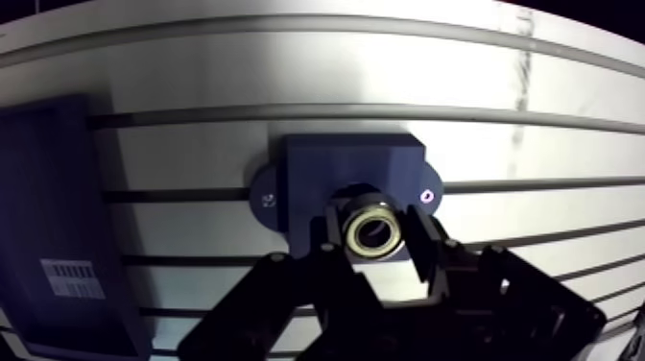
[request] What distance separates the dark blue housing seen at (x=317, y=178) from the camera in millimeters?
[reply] 193
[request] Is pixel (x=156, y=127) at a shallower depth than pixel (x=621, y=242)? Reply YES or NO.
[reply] YES
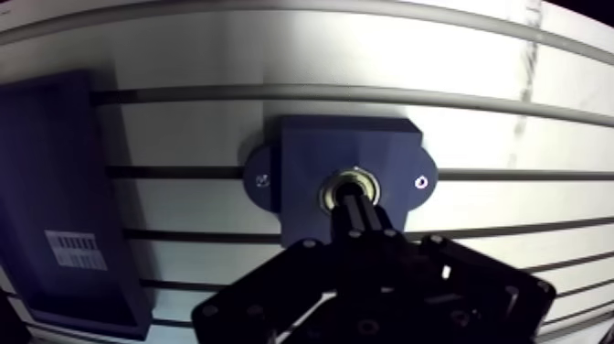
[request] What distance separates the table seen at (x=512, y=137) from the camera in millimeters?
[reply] 203
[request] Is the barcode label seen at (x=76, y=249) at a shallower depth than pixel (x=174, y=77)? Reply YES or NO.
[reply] NO
